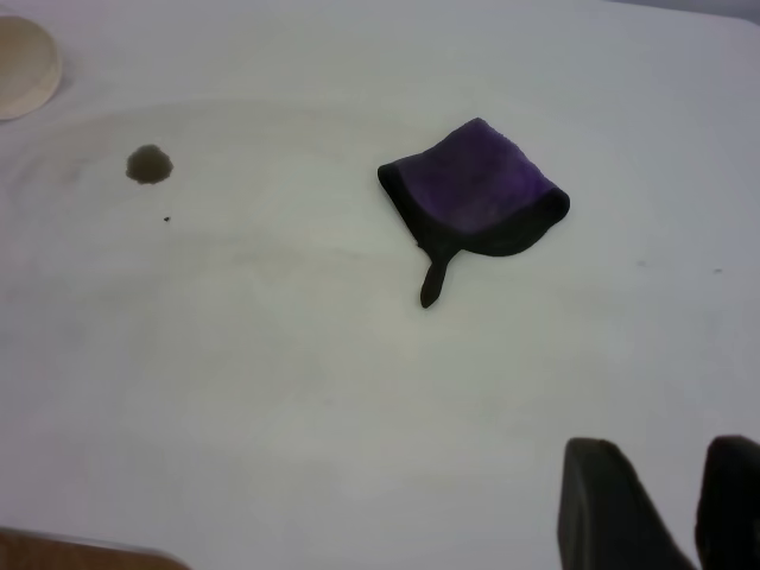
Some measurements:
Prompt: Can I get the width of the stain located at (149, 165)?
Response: 1.4 inches.

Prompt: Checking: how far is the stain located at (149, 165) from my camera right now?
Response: 23.4 inches.

